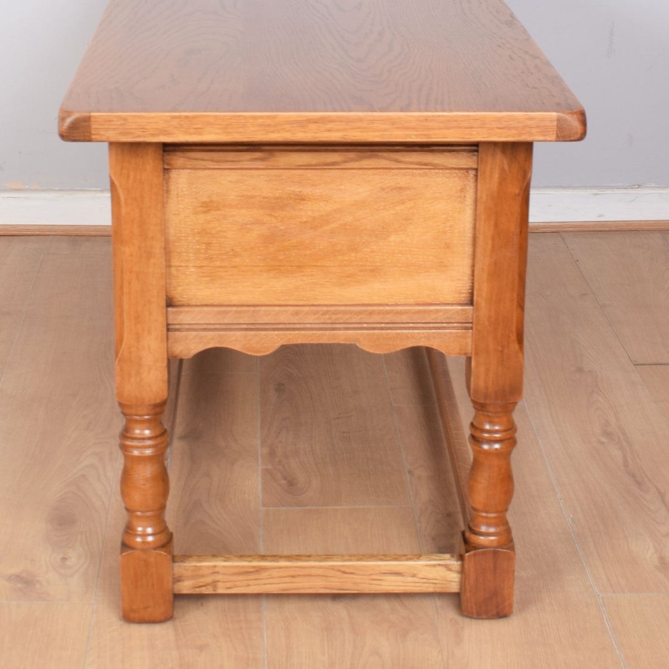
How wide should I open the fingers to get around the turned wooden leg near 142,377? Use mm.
around 49 mm
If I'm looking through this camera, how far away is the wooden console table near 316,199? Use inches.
around 64.0 in
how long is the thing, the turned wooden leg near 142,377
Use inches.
around 18.6 in
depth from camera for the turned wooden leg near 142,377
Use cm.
around 167.4 cm
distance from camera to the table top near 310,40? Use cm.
around 179.7 cm
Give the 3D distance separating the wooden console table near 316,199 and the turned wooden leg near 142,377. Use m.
around 0.250 m
